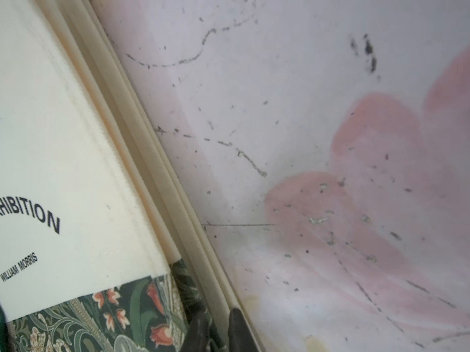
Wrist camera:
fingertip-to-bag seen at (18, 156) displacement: 116 millimeters left; 49 millimeters up; 63 millimeters forward
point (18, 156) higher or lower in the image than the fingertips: higher
